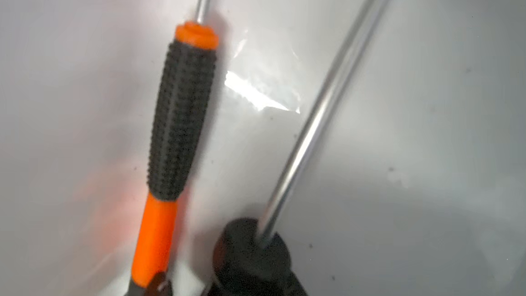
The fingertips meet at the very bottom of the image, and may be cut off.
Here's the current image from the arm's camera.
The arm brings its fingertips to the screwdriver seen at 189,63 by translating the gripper 0.3 inches left, 2.5 inches up and 0.5 inches forward.
